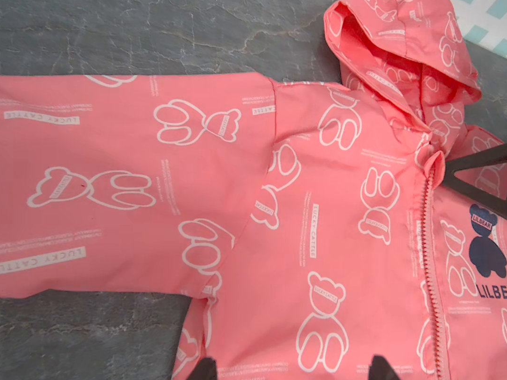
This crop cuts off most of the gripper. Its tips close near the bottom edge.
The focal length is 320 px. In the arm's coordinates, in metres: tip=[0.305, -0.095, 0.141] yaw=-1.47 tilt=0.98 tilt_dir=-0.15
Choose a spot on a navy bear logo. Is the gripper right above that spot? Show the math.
Navy bear logo: pixel (487, 257)
Going straight down, the gripper lands at: (217, 373)
Error right in the picture ≈ 0.252 m
Error up in the picture ≈ 0.094 m
Picture right, in the arm's axes = (cos(yaw), sin(yaw)) = (cos(-1.47), sin(-1.47)) = (0.101, -0.995)
Picture up, in the arm's axes = (-sin(yaw), cos(yaw)) = (0.995, 0.101)
Move = error right * picture right + error up * picture up = 0.252 * (0.101, -0.995) + 0.094 * (0.995, 0.101) = (0.119, -0.241) m
Target = tip + move = (0.305, -0.095) + (0.119, -0.241) = (0.424, -0.336) m
Length of the move = sqrt(0.119^2 + (-0.241)^2) = 0.269 m
Lined up (within 0.02 m)? 0.269 >= 0.02, so no
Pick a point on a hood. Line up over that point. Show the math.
Hood: pixel (393, 33)
Going straight down, the gripper lands at: (217, 373)
Error right in the picture ≈ 0.140 m
Error up in the picture ≈ 0.290 m
Picture right, in the arm's axes = (cos(yaw), sin(yaw)) = (cos(-1.47), sin(-1.47)) = (0.101, -0.995)
Picture up, in the arm's axes = (-sin(yaw), cos(yaw)) = (0.995, 0.101)
Move = error right * picture right + error up * picture up = 0.140 * (0.101, -0.995) + 0.290 * (0.995, 0.101) = (0.303, -0.110) m
Target = tip + move = (0.305, -0.095) + (0.303, -0.110) = (0.608, -0.205) m
Length of the move = sqrt(0.303^2 + (-0.110)^2) = 0.322 m
Lined up already (within 0.02 m)? 0.322 >= 0.02, so no
